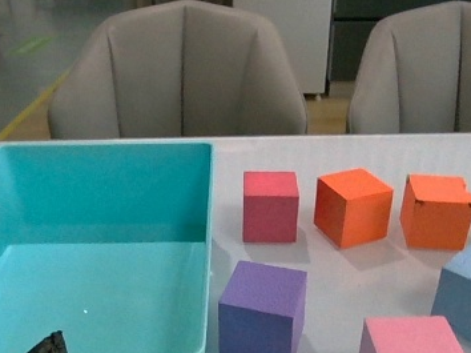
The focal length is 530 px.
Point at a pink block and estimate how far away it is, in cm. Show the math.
Pixel: (270, 193)
Edges: (270, 172), (270, 241)
Apparent size = 241 - 172 = 69 px
Physical size ~ 7.6 cm
Depth = focal length * physical size / apparent size = 530 * 7.6 / 69 = 58.4 cm
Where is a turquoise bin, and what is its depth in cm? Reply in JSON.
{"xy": [81, 240], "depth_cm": 59.0}
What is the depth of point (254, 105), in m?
0.996
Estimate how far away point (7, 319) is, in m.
0.479
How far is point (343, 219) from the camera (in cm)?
55.0
